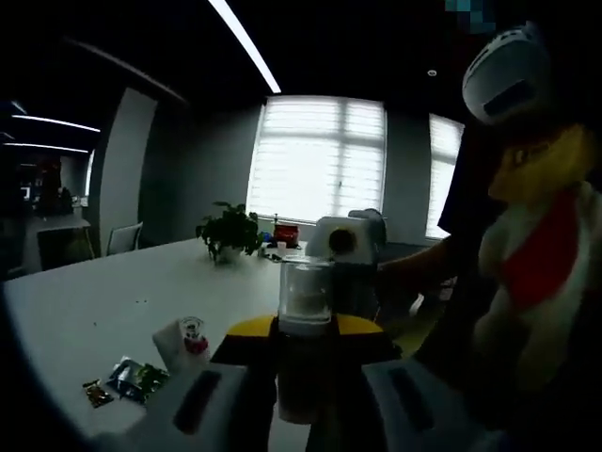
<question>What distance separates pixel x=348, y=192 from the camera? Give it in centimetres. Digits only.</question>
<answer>249.2</answer>
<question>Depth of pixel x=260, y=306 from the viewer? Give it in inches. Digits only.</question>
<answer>25.7</answer>
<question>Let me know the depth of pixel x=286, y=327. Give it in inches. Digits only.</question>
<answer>3.9</answer>
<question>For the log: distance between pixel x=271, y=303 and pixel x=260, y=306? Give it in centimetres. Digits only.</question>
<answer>5.0</answer>
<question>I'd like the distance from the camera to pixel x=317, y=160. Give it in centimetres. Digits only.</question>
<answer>251.6</answer>
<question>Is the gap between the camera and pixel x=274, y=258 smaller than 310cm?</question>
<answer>Yes</answer>
